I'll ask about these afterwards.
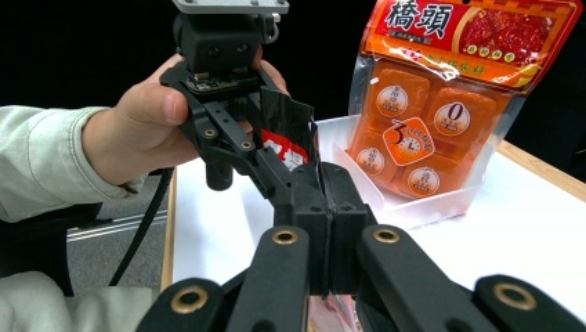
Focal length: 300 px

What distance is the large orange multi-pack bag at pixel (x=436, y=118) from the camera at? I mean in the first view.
Approx. 13.2 in.
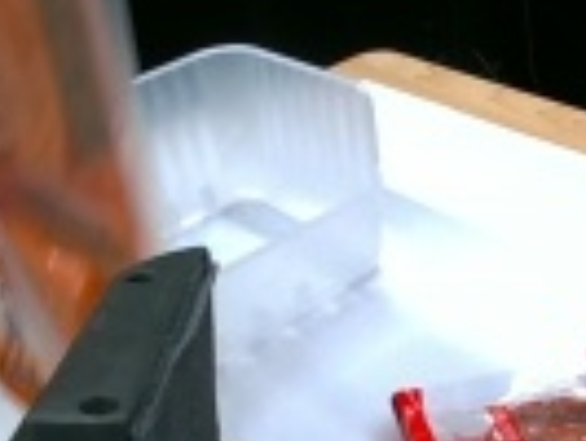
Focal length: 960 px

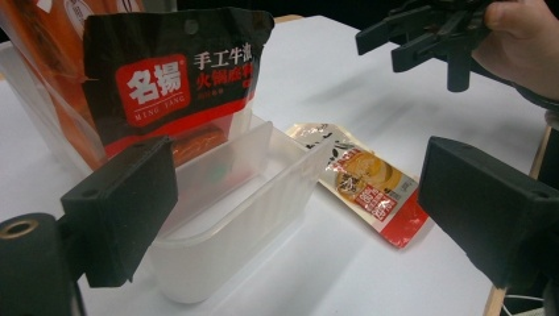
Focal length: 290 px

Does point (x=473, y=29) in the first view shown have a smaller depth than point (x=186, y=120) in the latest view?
No.
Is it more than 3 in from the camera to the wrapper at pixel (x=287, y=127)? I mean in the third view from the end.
Yes.
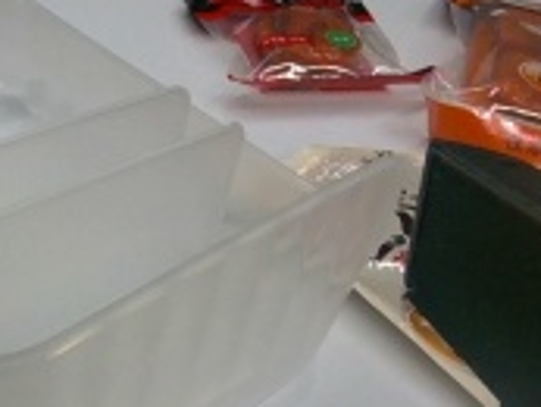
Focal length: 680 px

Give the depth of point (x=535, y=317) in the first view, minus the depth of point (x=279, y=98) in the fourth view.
-12.6 in.
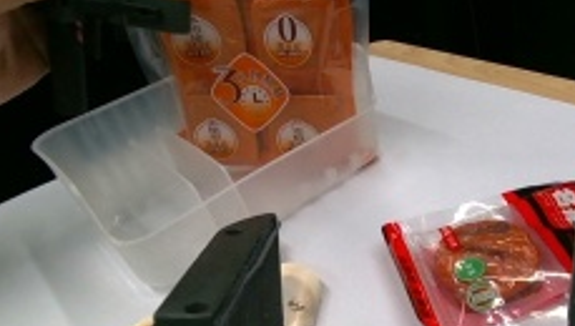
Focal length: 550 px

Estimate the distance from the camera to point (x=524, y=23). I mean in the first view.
Approx. 11.2 in.
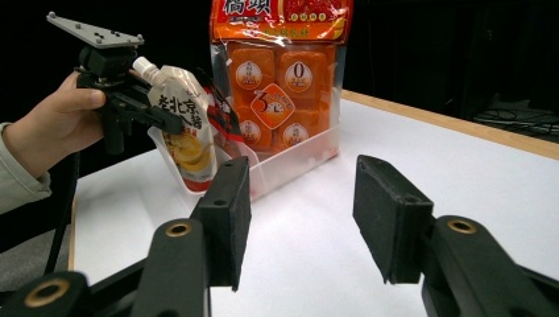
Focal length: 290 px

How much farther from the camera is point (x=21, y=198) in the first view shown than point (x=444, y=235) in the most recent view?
9.2 in.
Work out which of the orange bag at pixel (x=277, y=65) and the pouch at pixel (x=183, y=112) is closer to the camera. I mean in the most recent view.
The pouch.
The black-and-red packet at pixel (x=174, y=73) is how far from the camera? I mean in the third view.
Approx. 6.3 in.
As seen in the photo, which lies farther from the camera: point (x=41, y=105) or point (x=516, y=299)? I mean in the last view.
Point (x=41, y=105).
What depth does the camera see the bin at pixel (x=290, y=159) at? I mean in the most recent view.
Approx. 14.0 in.
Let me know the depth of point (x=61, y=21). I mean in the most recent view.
Approx. 12.0 in.
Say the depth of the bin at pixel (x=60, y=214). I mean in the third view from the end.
Approx. 7.2 in.
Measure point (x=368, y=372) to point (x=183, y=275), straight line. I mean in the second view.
Approx. 13.1 in.
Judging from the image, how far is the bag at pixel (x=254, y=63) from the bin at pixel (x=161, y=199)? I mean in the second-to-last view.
Approx. 5.8 in.
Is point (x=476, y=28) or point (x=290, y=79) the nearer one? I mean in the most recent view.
Point (x=290, y=79).
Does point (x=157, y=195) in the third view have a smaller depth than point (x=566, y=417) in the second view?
Yes.
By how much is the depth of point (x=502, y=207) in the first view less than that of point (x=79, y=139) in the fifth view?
3.2 in.
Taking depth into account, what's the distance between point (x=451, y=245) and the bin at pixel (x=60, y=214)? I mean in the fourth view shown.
Approx. 4.5 in.
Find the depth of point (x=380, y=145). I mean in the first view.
Approx. 14.6 in.
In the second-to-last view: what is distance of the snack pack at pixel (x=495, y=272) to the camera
Approx. 11.0 in.
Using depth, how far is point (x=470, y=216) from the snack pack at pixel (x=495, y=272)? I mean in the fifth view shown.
Approx. 2.3 in.
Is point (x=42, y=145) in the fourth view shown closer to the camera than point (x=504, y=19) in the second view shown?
Yes.
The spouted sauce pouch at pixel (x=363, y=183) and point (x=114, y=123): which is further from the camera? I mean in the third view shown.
The spouted sauce pouch at pixel (x=363, y=183).
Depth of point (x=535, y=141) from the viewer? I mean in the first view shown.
Approx. 54.7 in.
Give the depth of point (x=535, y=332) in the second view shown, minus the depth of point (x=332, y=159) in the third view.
5.6 in.
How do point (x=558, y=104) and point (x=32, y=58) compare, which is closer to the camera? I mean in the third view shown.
Point (x=32, y=58).
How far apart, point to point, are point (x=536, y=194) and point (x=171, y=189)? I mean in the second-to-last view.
Approx. 12.1 in.
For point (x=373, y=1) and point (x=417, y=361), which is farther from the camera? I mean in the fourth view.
Point (x=373, y=1).
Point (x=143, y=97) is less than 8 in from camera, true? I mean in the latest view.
No.
